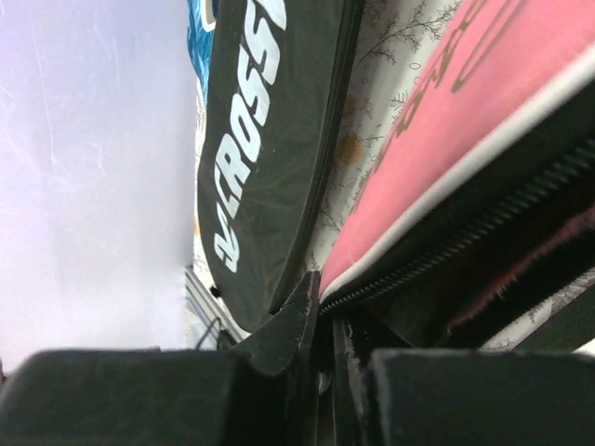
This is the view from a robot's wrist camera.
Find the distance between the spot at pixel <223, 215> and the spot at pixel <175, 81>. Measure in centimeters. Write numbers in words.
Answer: Thirty-three centimetres.
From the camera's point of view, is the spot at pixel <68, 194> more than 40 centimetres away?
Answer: Yes.
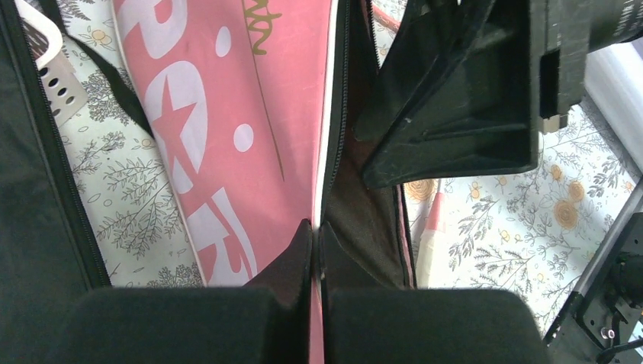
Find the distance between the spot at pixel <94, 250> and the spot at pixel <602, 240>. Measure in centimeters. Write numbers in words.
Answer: Fifty-seven centimetres.
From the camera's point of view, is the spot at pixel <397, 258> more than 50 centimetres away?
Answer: No.
